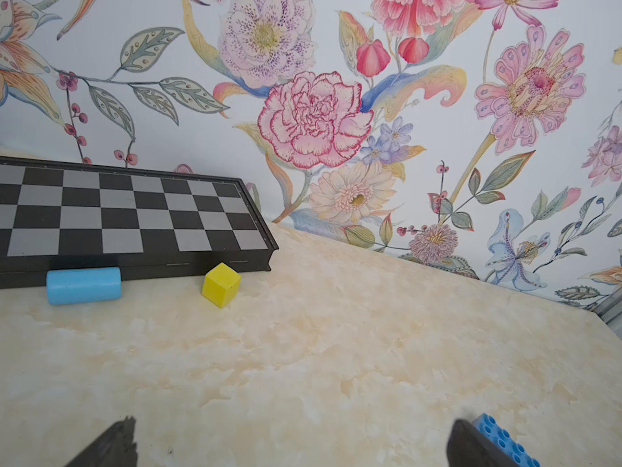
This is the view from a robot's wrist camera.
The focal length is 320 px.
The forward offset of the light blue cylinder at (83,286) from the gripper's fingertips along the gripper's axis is 18.6 cm.
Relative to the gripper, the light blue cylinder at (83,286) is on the left.
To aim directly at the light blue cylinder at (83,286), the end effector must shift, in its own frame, down.
